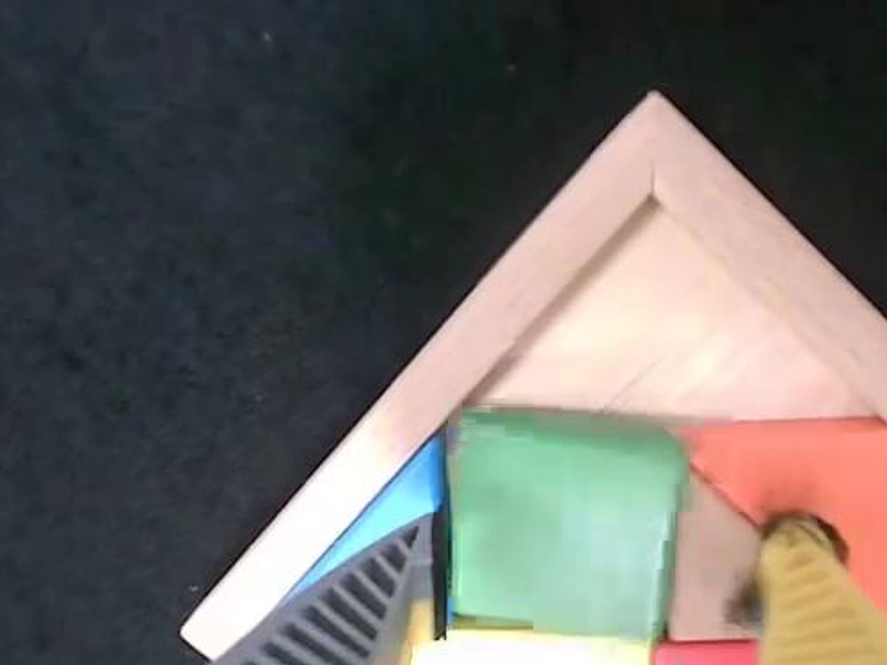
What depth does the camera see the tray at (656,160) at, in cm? About 11.0 cm.
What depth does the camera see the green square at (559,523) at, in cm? About 12.8 cm.
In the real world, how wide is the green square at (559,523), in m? About 0.035 m.
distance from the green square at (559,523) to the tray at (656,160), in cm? About 5.6 cm.
